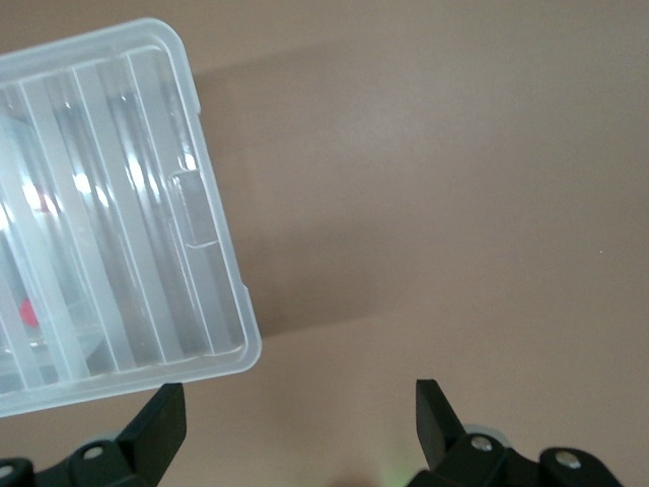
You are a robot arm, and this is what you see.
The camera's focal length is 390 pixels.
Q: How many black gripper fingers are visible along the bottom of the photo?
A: There are two black gripper fingers visible.
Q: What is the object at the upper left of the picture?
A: It is a translucent plastic container with a ribbed surface.
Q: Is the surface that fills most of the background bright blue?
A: No, the background surface is a plain brownish beige.
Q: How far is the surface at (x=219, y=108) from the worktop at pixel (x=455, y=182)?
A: 0.373 metres
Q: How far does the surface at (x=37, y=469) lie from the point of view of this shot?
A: 0.701 metres
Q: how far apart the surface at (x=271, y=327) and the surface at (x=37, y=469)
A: 0.510 metres
